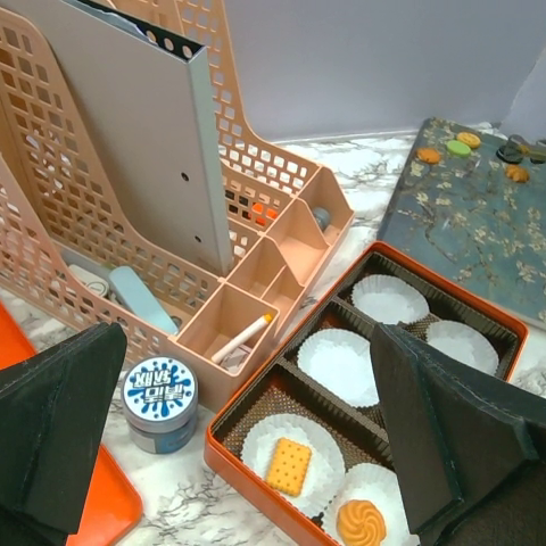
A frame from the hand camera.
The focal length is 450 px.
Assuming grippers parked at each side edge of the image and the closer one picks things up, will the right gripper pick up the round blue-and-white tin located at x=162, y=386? No
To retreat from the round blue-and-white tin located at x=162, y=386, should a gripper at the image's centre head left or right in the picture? Right
